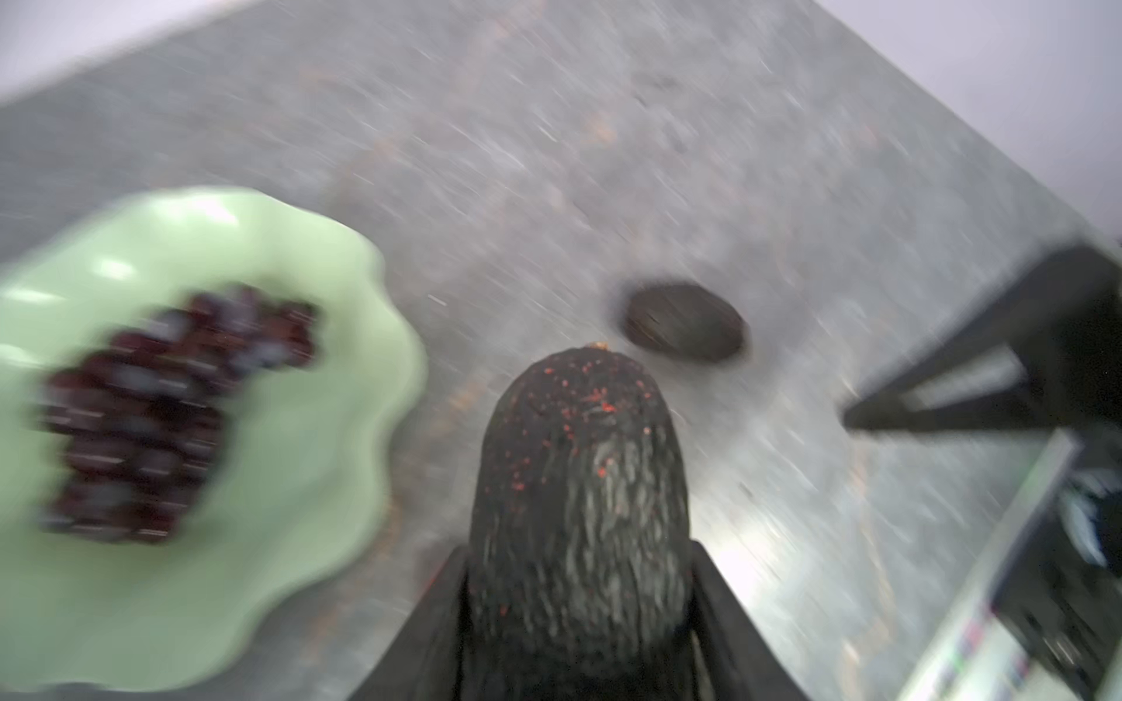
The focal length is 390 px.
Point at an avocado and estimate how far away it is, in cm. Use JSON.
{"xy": [578, 561], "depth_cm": 6.3}
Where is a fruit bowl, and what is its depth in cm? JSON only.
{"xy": [130, 617], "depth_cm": 17.7}
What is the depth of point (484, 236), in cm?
30.4
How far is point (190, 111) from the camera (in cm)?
31.8
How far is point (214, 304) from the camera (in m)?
0.22
